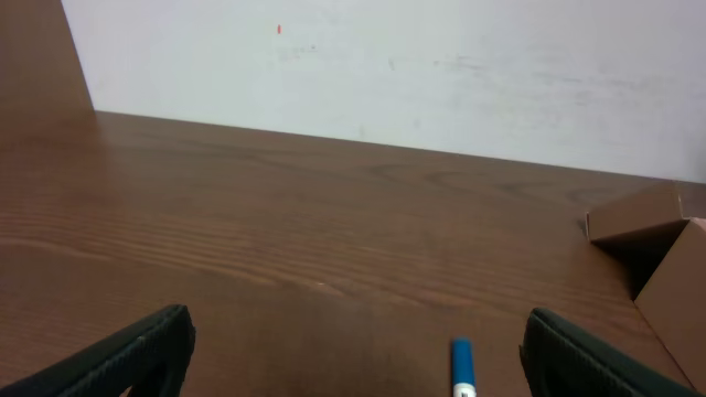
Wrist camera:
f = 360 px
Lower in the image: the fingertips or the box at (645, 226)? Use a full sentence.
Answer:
In the image, the fingertips appear lower than the box at (645, 226).
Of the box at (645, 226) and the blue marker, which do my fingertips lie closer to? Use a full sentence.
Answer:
Of the box and the blue marker, the one closer to the gripper's fingertips is the blue marker.
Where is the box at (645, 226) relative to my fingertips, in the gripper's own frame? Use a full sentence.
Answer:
The fingertips will meet the box at (645, 226) after a gripper-frame move of 27.7 cm to the right, 10.0 cm down and 22.2 cm forward.
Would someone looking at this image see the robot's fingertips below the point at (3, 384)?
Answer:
No.
